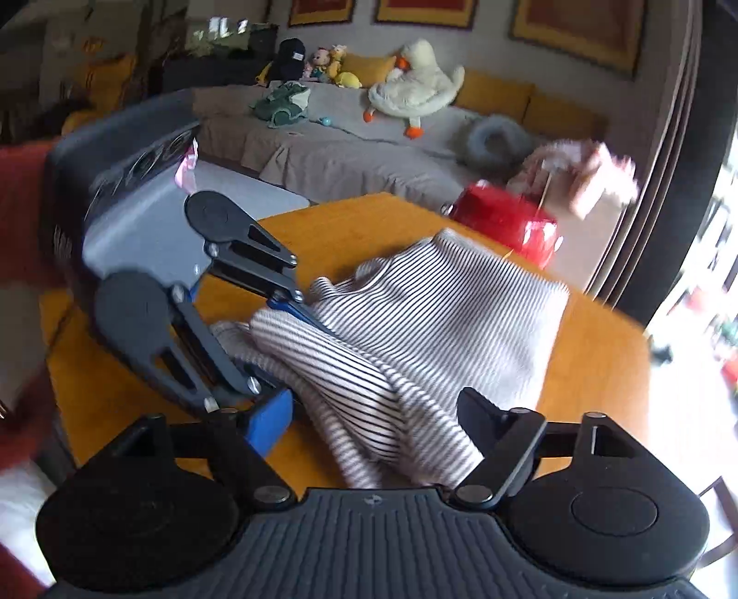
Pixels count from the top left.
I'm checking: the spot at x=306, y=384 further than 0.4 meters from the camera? no
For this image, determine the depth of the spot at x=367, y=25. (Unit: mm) The spot at x=367, y=25 sits about 1705 millimeters away.
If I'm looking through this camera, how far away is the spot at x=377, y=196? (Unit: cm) I'd say 61.2 centimeters.
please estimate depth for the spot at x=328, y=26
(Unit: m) Somewhere near 1.855 meters.
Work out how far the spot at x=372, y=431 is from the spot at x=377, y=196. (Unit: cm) Just about 51.3 centimeters.
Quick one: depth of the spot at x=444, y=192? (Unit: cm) Its depth is about 106.6 centimeters.
